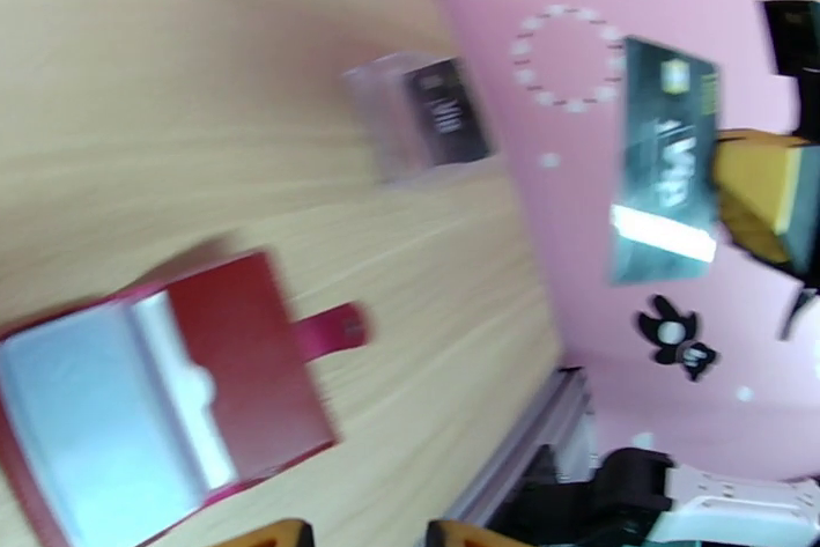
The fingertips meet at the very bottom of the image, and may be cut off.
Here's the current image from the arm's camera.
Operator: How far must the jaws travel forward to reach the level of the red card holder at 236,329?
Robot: 12.9 centimeters or so.
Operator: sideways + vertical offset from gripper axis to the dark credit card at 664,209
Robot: Move the gripper 10.5 centimeters to the right and 4.5 centimeters up.
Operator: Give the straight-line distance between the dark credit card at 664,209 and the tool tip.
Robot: About 14.3 centimeters.
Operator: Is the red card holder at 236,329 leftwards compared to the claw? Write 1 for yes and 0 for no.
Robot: 1
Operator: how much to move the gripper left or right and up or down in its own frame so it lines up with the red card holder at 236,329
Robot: To line the gripper up with the red card holder at 236,329 in its own frame, it should move 5.9 centimeters to the left and 2.8 centimeters down.
